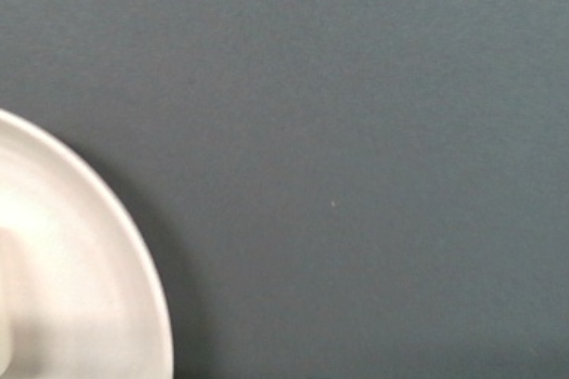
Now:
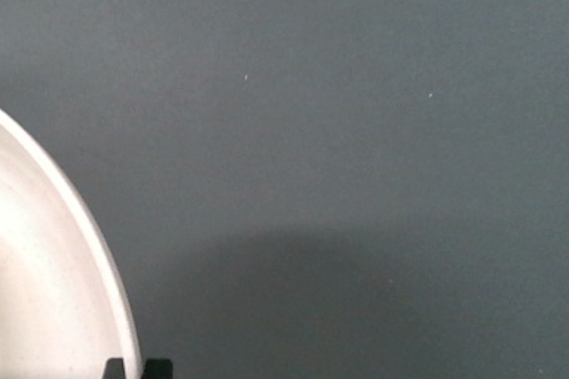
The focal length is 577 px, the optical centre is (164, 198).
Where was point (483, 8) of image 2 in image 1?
out of view
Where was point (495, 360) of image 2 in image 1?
[480, 339]
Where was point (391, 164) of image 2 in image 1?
[366, 20]
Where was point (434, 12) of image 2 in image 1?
out of view
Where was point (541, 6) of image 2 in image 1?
out of view
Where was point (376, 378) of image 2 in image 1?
[301, 355]
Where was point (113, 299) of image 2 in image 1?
moved
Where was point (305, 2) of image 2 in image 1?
out of view
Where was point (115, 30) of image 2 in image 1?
out of view
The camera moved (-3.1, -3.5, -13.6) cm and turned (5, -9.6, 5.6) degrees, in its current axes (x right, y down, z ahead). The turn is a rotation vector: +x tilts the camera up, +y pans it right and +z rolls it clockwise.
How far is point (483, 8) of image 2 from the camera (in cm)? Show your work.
Same point in image 1: out of view, so can't triangulate
Estimated depth ≈ 31.4 cm
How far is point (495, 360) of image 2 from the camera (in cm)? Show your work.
Same point in image 1: (480, 339)
Lens distortion: small
Corrected for the turn = (480, 339) rotated by (-5, 9.6, -5.6) degrees = (648, 373)
Shift in x = 648 - 495 = 153 px
Pixels from centre = 648 - 164 = 484 px
Depth = (focal length × move right - pixels from centre × move ahead) / shift = (577 × (-3.1) - 484 × (-13.6)) / 153 = (-1788.7 - (-6582.4)) / 153 = 4793.7 / 153 = 31.3 cm
